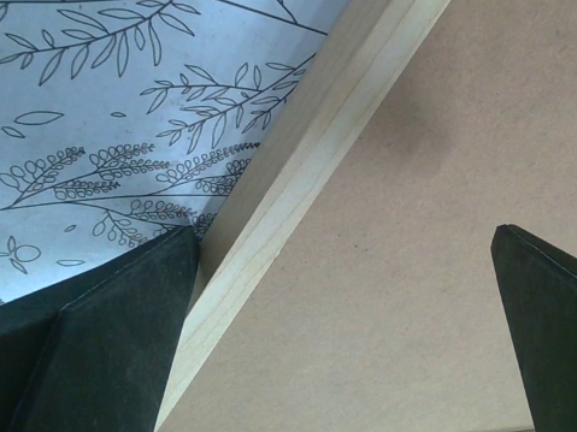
1. For this frame, decide whether the end effector is aligned with the leaf-print cloth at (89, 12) to within 1.6in.
No.
2. how far do I still have to push forward to be even with the leaf-print cloth
Give it in inches.
0.4in.
